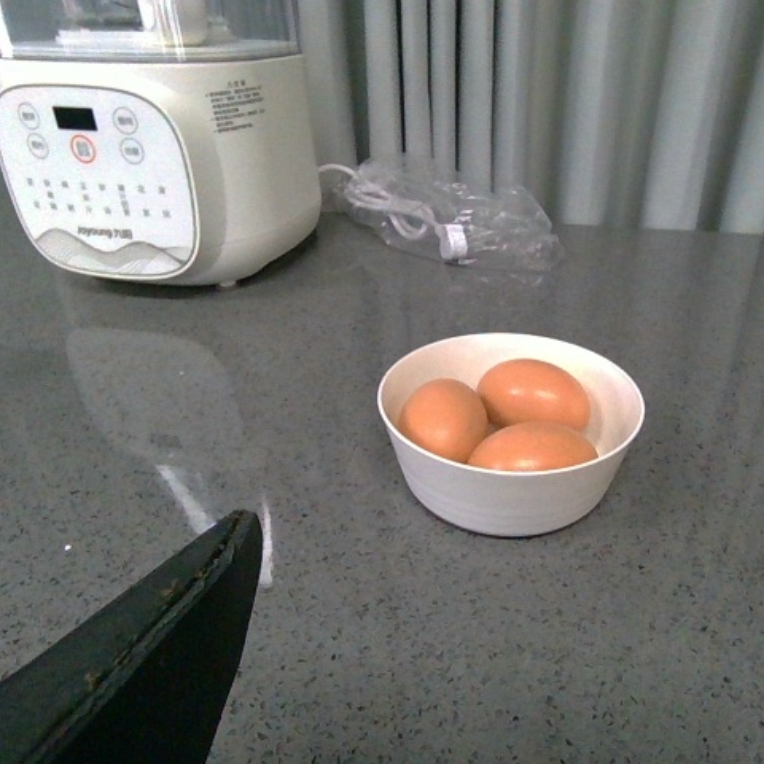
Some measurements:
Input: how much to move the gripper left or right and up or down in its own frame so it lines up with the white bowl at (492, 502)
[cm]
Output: Go 1 centimetre to the right and 9 centimetres down.
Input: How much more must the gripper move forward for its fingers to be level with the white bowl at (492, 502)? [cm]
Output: The white bowl at (492, 502) is 12 centimetres ahead.
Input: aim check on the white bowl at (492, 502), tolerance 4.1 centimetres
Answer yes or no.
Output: no
